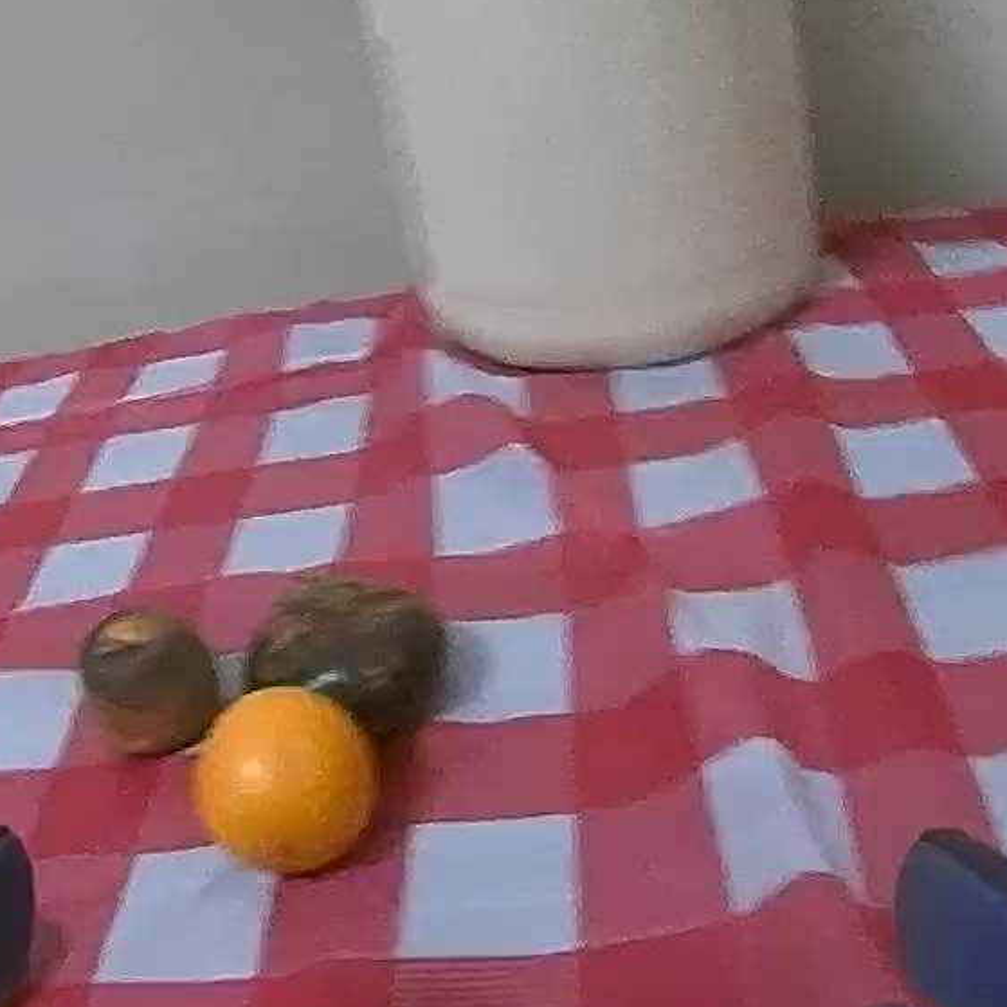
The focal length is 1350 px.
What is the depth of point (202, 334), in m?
0.479
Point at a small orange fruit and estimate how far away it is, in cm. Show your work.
Location: (287, 773)
Edge pixels: (200, 750), (374, 808)
Apparent size = √((374 - 200)² + (808 - 750)²) = 183 px
True size ≈ 3.2 cm
Distance = focal length · true size / apparent size = 1350 · 3.2 / 183 = 23.6 cm
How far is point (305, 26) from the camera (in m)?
0.475
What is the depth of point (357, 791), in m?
0.230
